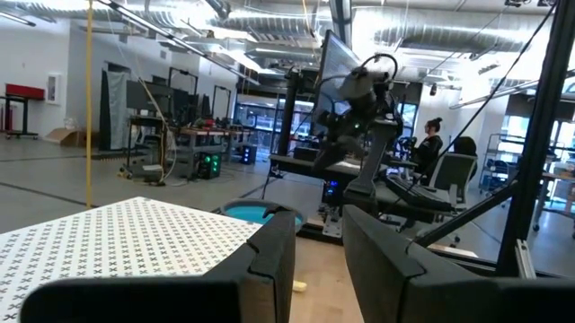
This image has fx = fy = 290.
<question>How much farther from the viewer is pixel <258, 160> than pixel <57, 274>, in cm? Number only.</question>
<answer>558.8</answer>
<question>Looking at this photo, what's the depth of pixel <82, 251>, in cm? Number only.</question>
<answer>26.8</answer>
<question>How far away does pixel <367, 196> sit from the point where this was shot, in cm? Number only.</question>
<answer>75.1</answer>
<question>Need depth of pixel <331, 296> from the camera. Use cm. Number only.</question>
<answer>50.8</answer>
<question>what is distance of pixel <181, 79> to the camera
Use cm. Number only.</question>
<answer>550.7</answer>
<question>Find the distance between pixel <537, 46> and the camera. Use cm. Number only.</question>
<answer>394.8</answer>
